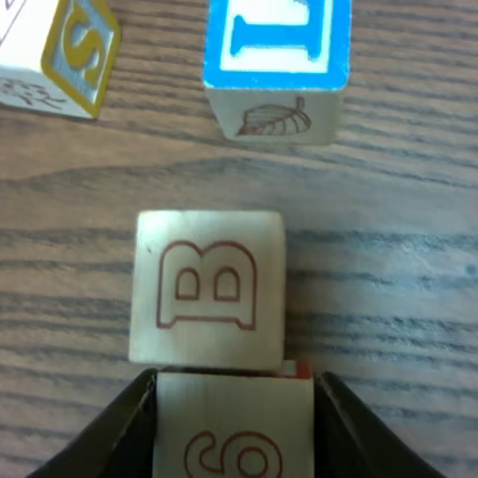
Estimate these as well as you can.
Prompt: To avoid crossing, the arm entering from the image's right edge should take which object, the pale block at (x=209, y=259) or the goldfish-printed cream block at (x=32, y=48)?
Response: The pale block.

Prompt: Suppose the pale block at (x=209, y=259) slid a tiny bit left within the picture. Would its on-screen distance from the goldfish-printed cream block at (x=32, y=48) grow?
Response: No.

